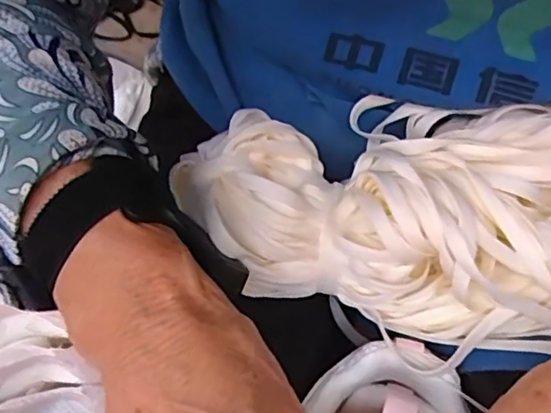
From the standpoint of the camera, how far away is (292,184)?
318 millimetres

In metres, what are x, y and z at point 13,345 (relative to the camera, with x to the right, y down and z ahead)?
(-0.162, 0.087, 0.388)

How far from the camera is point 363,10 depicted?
0.290m

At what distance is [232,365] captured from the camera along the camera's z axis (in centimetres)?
20.6

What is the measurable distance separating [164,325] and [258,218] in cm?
9.4

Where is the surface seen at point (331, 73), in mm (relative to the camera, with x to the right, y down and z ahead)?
(32, -73, 323)

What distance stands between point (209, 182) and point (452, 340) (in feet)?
0.494

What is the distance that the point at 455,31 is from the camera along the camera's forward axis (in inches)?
11.68

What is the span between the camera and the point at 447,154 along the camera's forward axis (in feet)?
0.978

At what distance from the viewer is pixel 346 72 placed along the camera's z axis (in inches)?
12.47

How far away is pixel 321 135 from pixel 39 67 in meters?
0.167

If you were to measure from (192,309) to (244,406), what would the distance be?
0.039 metres

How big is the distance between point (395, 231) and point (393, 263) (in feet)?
0.066

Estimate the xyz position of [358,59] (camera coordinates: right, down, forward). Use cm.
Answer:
(4.5, -7.9, 31.1)

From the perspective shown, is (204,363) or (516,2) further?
(516,2)

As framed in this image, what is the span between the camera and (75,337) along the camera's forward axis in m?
0.226

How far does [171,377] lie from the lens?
203 mm

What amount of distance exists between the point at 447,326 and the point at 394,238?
6.6 cm

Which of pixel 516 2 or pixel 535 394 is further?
pixel 516 2

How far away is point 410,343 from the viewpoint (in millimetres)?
311
